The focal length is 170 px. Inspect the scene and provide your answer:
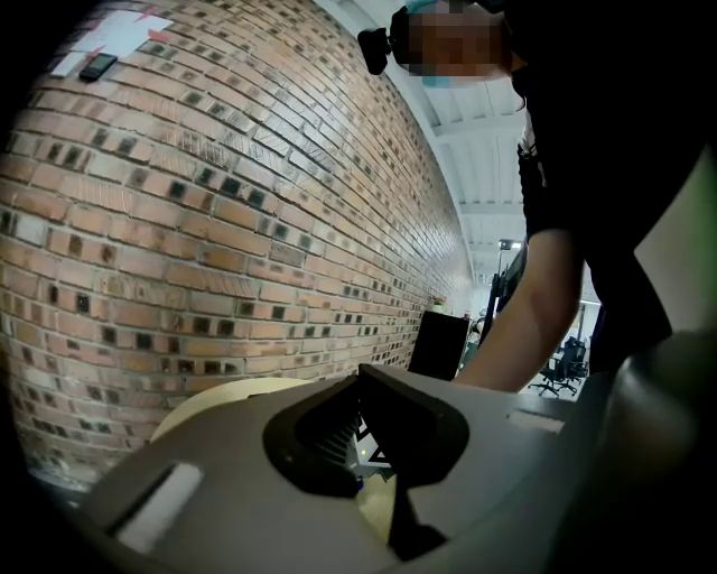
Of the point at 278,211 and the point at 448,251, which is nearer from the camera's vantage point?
the point at 278,211

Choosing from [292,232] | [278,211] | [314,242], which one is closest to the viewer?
[278,211]

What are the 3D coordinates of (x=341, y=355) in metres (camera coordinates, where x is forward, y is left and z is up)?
(0.758, 0.083, -0.337)

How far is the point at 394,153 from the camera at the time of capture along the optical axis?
83.7 centimetres

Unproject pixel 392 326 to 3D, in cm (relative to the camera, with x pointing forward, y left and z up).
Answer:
(110.9, -22.8, -28.6)

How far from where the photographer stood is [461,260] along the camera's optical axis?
2.835 m

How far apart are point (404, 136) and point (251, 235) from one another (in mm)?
1159

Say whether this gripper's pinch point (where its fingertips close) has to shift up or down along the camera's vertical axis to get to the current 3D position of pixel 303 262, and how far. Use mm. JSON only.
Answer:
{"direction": "up", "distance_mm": 125}

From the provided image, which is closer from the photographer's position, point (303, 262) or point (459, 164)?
point (303, 262)

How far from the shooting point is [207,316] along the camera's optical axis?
1.137ft

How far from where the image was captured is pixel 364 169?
2.243ft

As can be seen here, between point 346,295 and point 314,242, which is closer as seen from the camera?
point 314,242

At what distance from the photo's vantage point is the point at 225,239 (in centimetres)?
35.9

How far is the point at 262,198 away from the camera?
1.337 ft

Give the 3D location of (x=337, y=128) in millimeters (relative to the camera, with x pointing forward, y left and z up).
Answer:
(532, 84, 625)

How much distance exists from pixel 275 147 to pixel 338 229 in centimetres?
35.6

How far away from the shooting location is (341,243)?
2.147 ft

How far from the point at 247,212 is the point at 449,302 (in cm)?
277.9

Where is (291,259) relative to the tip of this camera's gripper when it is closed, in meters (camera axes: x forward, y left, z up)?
(0.401, 0.219, 0.132)

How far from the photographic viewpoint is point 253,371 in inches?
17.85

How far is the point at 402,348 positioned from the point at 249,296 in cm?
122.4

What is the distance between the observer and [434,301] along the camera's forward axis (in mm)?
1771

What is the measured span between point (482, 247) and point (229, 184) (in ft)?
14.839

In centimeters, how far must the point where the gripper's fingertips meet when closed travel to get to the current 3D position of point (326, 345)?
62.2

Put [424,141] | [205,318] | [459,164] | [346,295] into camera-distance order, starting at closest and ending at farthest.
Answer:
[205,318] < [346,295] < [424,141] < [459,164]

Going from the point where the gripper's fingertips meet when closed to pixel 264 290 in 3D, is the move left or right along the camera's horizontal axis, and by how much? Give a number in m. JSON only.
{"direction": "left", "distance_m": 0.284}

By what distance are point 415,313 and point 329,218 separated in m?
1.115
